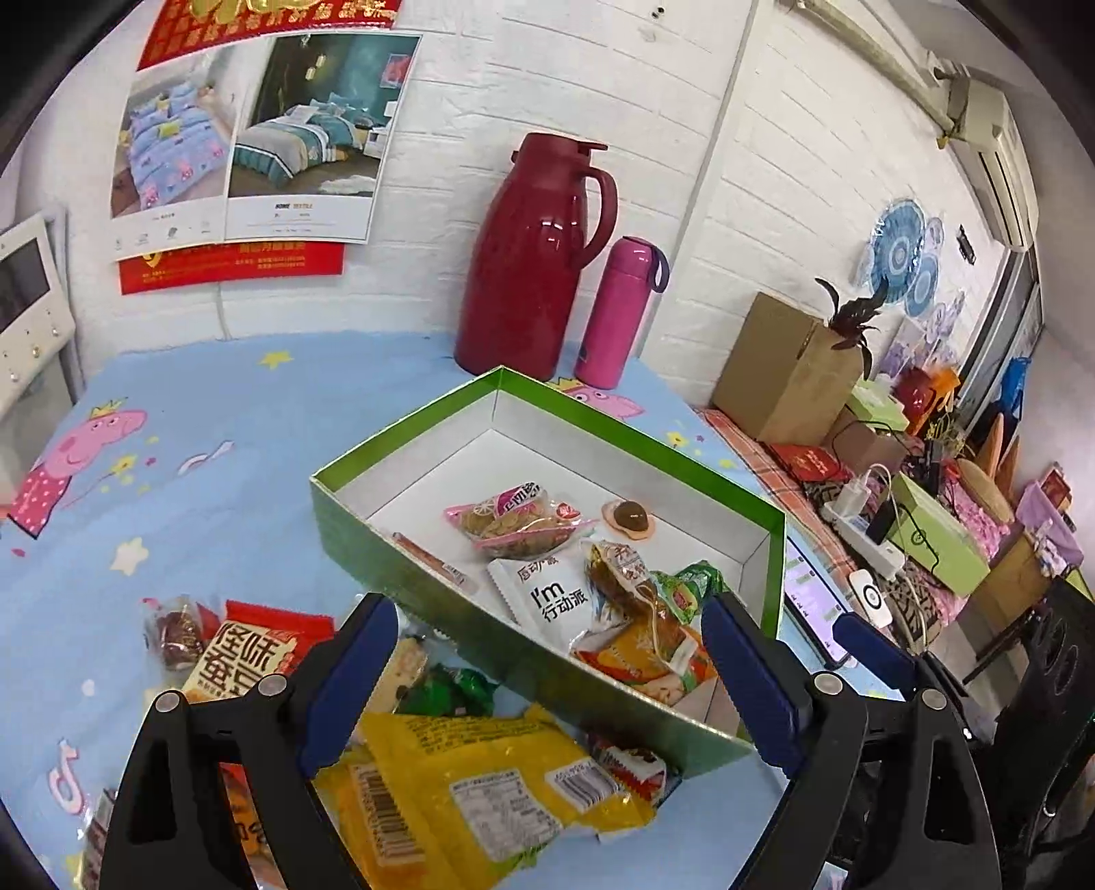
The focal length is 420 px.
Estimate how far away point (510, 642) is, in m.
0.188
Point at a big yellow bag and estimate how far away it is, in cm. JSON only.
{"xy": [484, 792], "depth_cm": 12.1}
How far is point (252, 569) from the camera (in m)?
0.228
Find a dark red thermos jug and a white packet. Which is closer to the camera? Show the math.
Dark red thermos jug: pixel (530, 257), depth ≈ 40.9 cm
White packet: pixel (549, 594), depth ≈ 24.3 cm
Comparison: 24.3 < 40.9
Closer to the camera: white packet
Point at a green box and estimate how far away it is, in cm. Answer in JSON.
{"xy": [504, 430], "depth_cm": 40.0}
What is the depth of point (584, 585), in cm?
25.0
